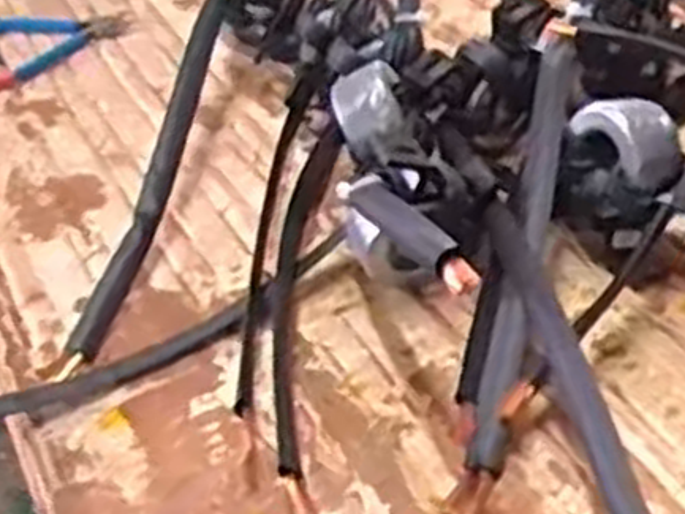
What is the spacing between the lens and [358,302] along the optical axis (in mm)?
655

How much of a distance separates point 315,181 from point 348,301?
3.99 inches

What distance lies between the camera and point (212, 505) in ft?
1.79

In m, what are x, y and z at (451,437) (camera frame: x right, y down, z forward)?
(0.053, 0.088, 0.567)

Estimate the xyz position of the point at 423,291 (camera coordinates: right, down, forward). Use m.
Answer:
(0.046, 0.020, 0.654)

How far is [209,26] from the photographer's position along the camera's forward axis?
2.671 feet

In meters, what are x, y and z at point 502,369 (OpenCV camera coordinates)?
(0.079, 0.055, 0.571)

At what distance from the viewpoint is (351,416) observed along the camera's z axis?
23.06 inches

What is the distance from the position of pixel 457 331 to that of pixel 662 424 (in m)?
0.12

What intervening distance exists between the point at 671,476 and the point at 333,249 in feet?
0.78

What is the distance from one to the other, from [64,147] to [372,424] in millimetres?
363

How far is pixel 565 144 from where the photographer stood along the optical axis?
64.7 centimetres

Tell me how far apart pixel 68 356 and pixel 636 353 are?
0.31 meters

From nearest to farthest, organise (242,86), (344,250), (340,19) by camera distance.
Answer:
(344,250)
(340,19)
(242,86)

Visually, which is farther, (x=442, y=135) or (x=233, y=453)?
(x=442, y=135)

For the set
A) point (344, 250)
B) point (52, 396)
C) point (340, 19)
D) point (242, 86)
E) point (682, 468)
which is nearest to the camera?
point (682, 468)

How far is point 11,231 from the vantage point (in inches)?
29.50

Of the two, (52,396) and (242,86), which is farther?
(242,86)

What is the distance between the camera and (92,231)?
0.74 meters

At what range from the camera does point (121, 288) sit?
2.217ft

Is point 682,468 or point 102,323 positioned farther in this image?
point 102,323

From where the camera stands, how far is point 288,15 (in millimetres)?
842

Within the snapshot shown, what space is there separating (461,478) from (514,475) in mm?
25
